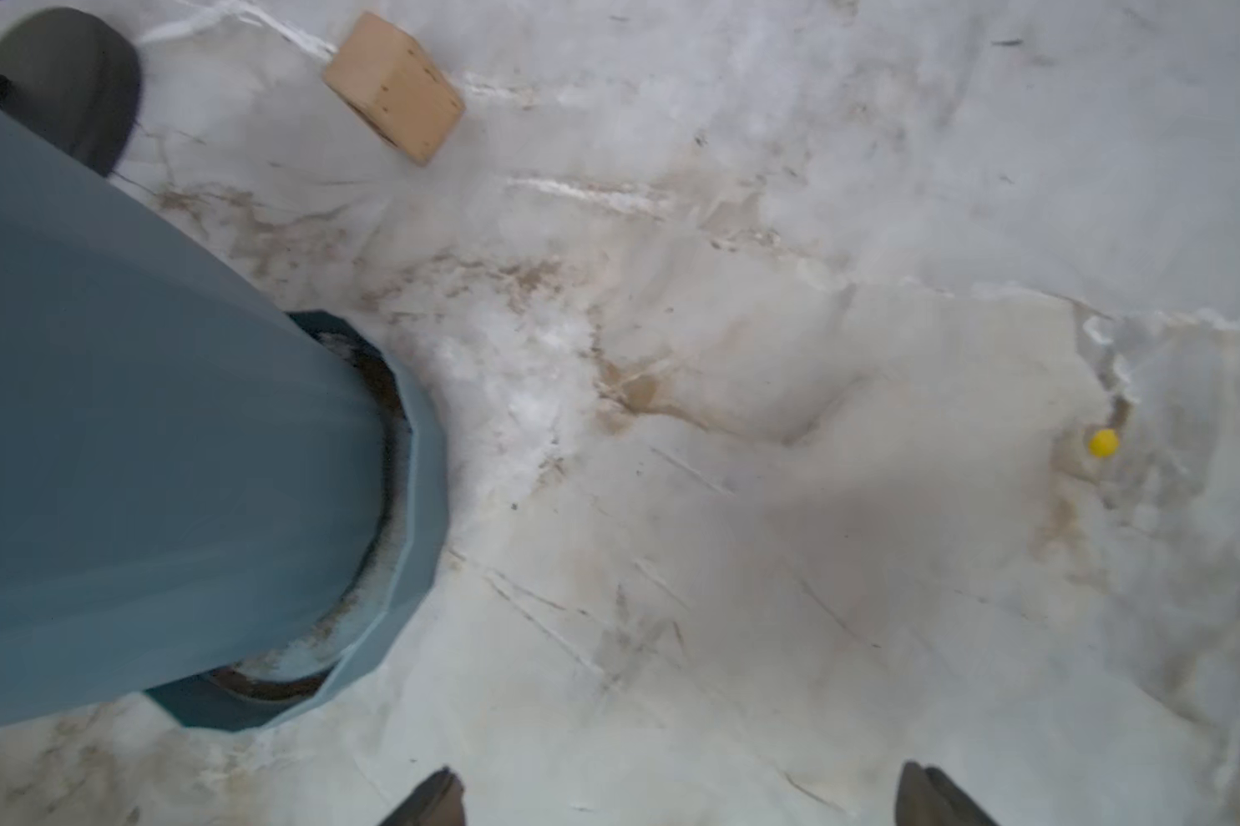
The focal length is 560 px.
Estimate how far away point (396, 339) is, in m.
0.211
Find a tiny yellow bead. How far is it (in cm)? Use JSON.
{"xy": [1103, 441], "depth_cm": 14.5}
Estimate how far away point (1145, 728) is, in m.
0.133
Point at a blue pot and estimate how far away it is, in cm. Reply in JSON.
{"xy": [114, 459], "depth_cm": 10.8}
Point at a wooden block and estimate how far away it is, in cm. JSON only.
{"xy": [395, 85], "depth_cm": 20.0}
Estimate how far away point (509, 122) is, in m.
0.217
